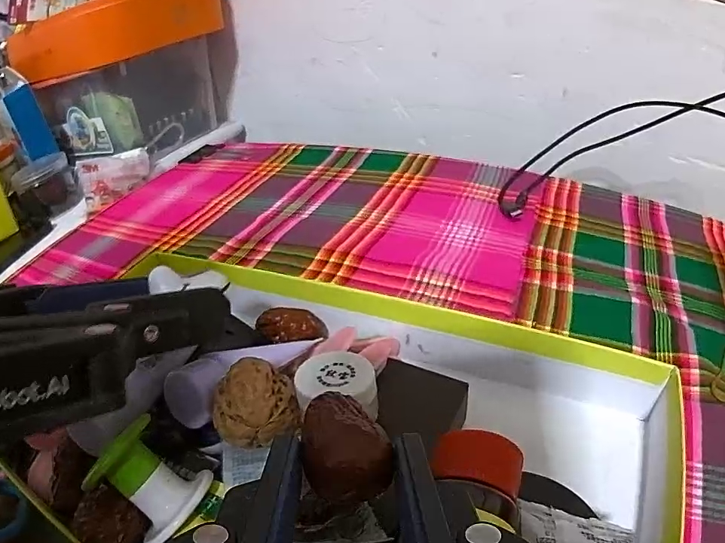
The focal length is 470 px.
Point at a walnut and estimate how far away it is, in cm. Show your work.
Position in the image: (255, 402)
Edges: (256, 358), (256, 447)
Size in pixels = 447 − 358 = 89 px
Real size ≈ 2.8 cm
Depth = focal length × real size ÷ size in pixels = 470 × 2.8 ÷ 89 = 14.8 cm
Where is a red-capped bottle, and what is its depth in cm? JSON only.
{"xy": [477, 461], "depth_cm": 12.3}
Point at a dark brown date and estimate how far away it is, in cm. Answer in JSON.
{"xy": [345, 446], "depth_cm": 11.6}
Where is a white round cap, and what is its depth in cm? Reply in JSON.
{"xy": [335, 378], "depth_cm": 15.2}
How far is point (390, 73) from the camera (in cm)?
48.1
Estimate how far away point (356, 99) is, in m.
0.521
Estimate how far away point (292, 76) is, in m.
0.533
